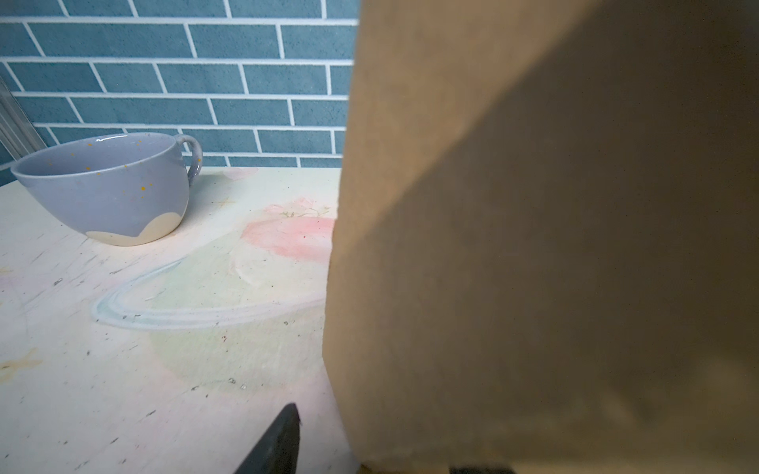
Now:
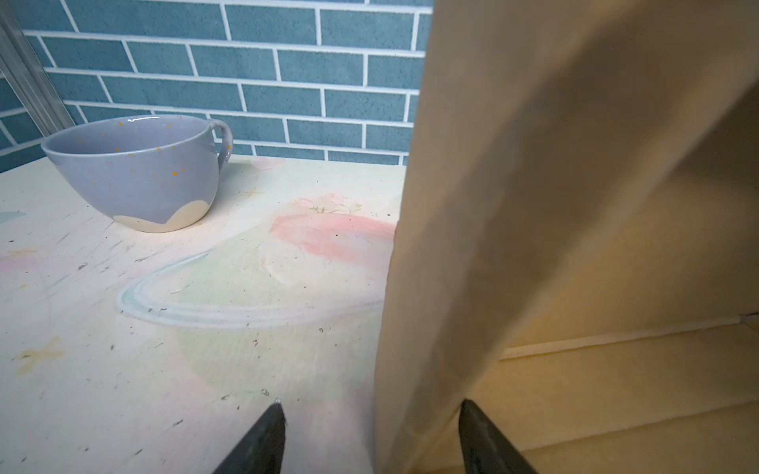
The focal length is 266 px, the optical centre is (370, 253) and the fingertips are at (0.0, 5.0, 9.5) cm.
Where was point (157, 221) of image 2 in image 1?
[130, 234]
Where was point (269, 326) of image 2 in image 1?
[238, 323]
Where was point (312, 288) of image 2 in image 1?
[278, 287]
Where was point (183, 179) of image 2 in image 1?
[151, 194]
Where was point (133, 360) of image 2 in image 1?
[108, 362]
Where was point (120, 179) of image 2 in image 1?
[90, 197]
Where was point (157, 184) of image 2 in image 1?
[126, 199]
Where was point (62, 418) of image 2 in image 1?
[41, 418]
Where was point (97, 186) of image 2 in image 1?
[68, 205]
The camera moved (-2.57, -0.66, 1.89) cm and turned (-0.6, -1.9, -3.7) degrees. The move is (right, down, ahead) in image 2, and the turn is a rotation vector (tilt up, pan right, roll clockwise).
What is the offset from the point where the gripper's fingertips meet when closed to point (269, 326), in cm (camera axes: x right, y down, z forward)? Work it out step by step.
Match in image 1: (238, 323)
Lens distortion: small
Corrected for the turn = (238, 323) rotated by (0.6, 1.9, 3.7) degrees = (245, 311)
Parallax in x = 245 - 269 = -24 px
Pixels from centre = 245 - 370 = -125 px
Depth = (focal length * move right - pixels from centre * move ahead) / parallax = (266 * (-2.57) - (-125) * 1.89) / (-24) = (-683.62 - (-236.25)) / (-24) = -447.37 / (-24) = 18.6 cm
Right of the camera: about -7.1 cm
Down from the camera: about 4.8 cm
From the fingertips = (right, down, depth) - fingertips = (-7.1, 4.8, 18.6) - (0.0, 5.0, 9.5) = (-7.1, -0.2, 9.1) cm
Between the fingers? no
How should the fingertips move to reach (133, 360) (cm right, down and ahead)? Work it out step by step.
Match in image 1: (108, 362)
Lens distortion: small
Corrected for the turn = (108, 362) rotated by (0.6, 1.9, 3.7) degrees = (120, 339)
Parallax in y = 339 - 360 = -21 px
Pixels from centre = 339 - 253 = 86 px
Depth = (focal length * move down - pixels from centre * move ahead) / parallax = (266 * (-0.66) - 86 * 1.89) / (-21) = (-175.56 - 162.54) / (-21) = -338.1 / (-21) = 16.1 cm
Right of the camera: about -14.4 cm
Down from the camera: about 6.0 cm
From the fingertips = (right, down, depth) - fingertips = (-14.4, 6.0, 16.1) - (0.0, 5.0, 9.5) = (-14.4, 1.0, 6.6) cm
Between the fingers? no
